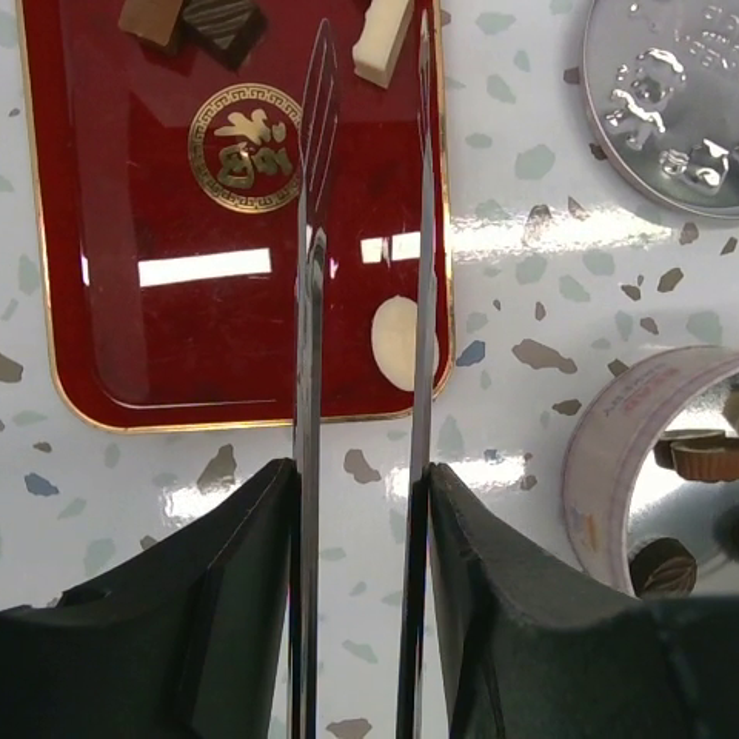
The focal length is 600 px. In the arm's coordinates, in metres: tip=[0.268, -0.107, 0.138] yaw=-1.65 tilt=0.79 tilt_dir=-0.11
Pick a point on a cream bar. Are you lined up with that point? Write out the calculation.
Cream bar: pixel (384, 42)
Where the gripper would land if lowered vertically: (362, 420)
Gap right in the image ≈ 0.008 m
Gap up in the image ≈ 0.154 m
Image right, in the arm's axes = (cos(yaw), sin(yaw)) = (cos(-1.65), sin(-1.65)) = (-0.079, -0.997)
Image up, in the arm's axes = (-sin(yaw), cos(yaw)) = (0.997, -0.079)
Move = gap right × image right + gap up × image up = 0.008 × (-0.079, -0.997) + 0.154 × (0.997, -0.079) = (0.153, -0.020) m
Goal = tip + move = (0.268, -0.107) + (0.153, -0.020) = (0.421, -0.127) m
Length of the move = √(0.153² + (-0.020)²) = 0.154 m
Lined up (within 0.02 m)? 0.154 ≥ 0.02, so no
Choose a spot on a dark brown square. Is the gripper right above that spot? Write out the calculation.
Dark brown square: pixel (224, 25)
Where the gripper would land if lowered vertically: (362, 420)
Gap right in the image ≈ -0.057 m
Gap up in the image ≈ 0.161 m
Image right, in the arm's axes = (cos(yaw), sin(yaw)) = (cos(-1.65), sin(-1.65)) = (-0.079, -0.997)
Image up, in the arm's axes = (-sin(yaw), cos(yaw)) = (0.997, -0.079)
Move = gap right × image right + gap up × image up = -0.057 × (-0.079, -0.997) + 0.161 × (0.997, -0.079) = (0.165, 0.044) m
Goal = tip + move = (0.268, -0.107) + (0.165, 0.044) = (0.433, -0.063) m
Length of the move = √(0.165² + 0.044²) = 0.171 m
Lined up (within 0.02 m)? 0.171 ≥ 0.02, so no
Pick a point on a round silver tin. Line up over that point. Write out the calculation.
Round silver tin: pixel (591, 481)
Where the gripper would land if lowered vertically: (362, 420)
Gap right in the image ≈ 0.094 m
Gap up in the image ≈ -0.024 m
Image right, in the arm's axes = (cos(yaw), sin(yaw)) = (cos(-1.65), sin(-1.65)) = (-0.079, -0.997)
Image up, in the arm's axes = (-sin(yaw), cos(yaw)) = (0.997, -0.079)
Move = gap right × image right + gap up × image up = 0.094 × (-0.079, -0.997) + (-0.024) × (0.997, -0.079) = (-0.031, -0.092) m
Goal = tip + move = (0.268, -0.107) + (-0.031, -0.092) = (0.237, -0.199) m
Length of the move = √((-0.031)² + (-0.092)²) = 0.097 m
Lined up before the move (within 0.02 m)? 0.097 ≥ 0.02, so no
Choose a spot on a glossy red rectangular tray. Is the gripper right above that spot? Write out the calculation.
Glossy red rectangular tray: pixel (122, 339)
Where the gripper would land if lowered vertically: (362, 420)
Gap right in the image ≈ -0.106 m
Gap up in the image ≈ 0.034 m
Image right, in the arm's axes = (cos(yaw), sin(yaw)) = (cos(-1.65), sin(-1.65)) = (-0.079, -0.997)
Image up, in the arm's axes = (-sin(yaw), cos(yaw)) = (0.997, -0.079)
Move = gap right × image right + gap up × image up = -0.106 × (-0.079, -0.997) + 0.034 × (0.997, -0.079) = (0.042, 0.103) m
Goal = tip + move = (0.268, -0.107) + (0.042, 0.103) = (0.310, -0.004) m
Length of the move = √(0.042² + 0.103²) = 0.111 m
Lined up (within 0.02 m)? 0.111 ≥ 0.02, so no
